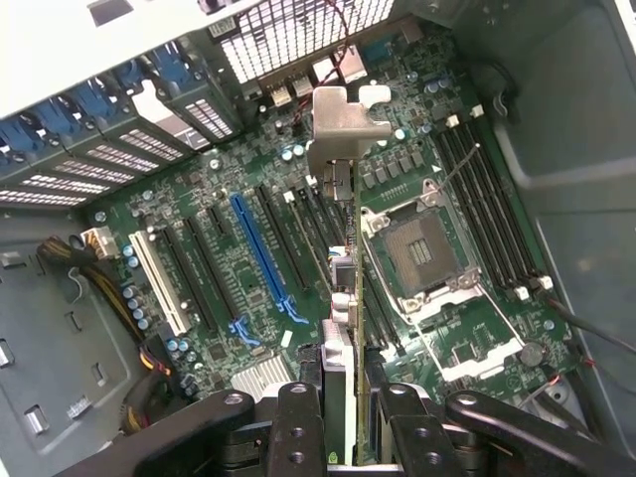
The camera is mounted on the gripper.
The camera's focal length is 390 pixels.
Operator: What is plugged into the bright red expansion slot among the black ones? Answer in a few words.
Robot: That slot is blue, and looks empty.
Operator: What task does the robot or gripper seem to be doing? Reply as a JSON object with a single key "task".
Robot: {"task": "installing or removing an expansion card in a computer"}
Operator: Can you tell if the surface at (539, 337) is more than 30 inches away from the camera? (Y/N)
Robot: N.
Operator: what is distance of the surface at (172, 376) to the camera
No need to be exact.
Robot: Approximately 12 inches.
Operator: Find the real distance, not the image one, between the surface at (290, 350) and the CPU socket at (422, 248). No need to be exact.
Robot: Approximately 5 inches.
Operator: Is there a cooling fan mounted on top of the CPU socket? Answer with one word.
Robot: No
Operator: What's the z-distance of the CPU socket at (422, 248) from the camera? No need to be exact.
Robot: Approximately 12 inches.
